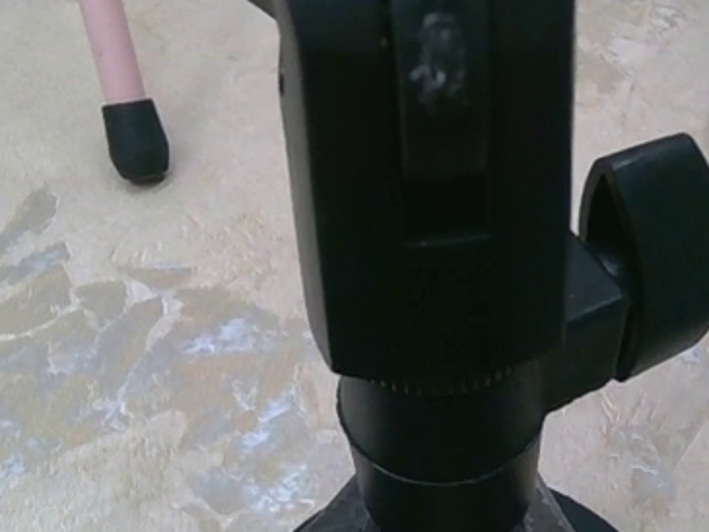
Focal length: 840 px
[request] Estimate the camera's range to the small black mic stand at <428, 158>. Roughly is fine. Say it as you would aloud.
[reply] six centimetres
[request] Depth difference? the point at <80, 191> vs. the point at <410, 216>. Roughly is fine. Say it as you would aloud.
[reply] twenty-five centimetres
[request] how far away is the point at <49, 294> from the camera in this shot
Roughly is fine. Say it as you would aloud.
[reply] twenty-eight centimetres
[request] Give me the depth of the point at <360, 410>. Roughly is fine. Say it as you would aloud.
[reply] nine centimetres
